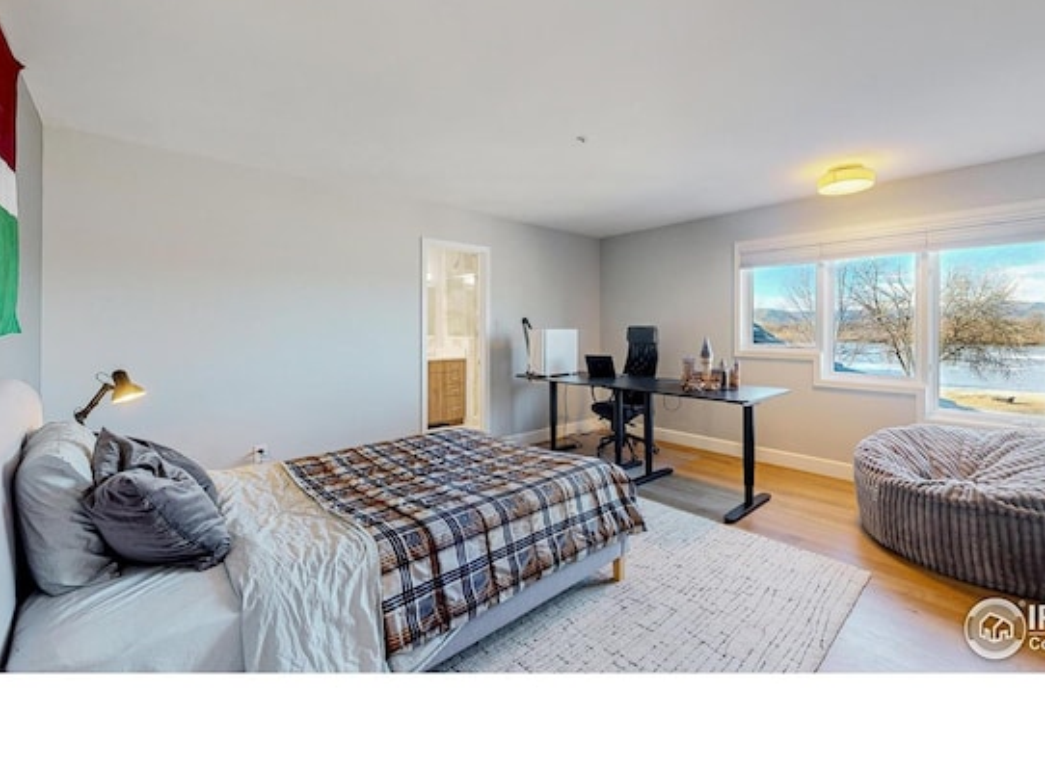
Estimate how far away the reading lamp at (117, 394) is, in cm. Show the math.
Edge pixels: (74, 419), (143, 387)
Physical size ≈ 31.5 cm
Size in pixels = √((143 - 74)² + (419 - 387)²) = 76 px
Focal length ≈ 470 px
Distance = focal length × physical size / size in pixels = 470 × 31.5 / 76 = 194.8 cm
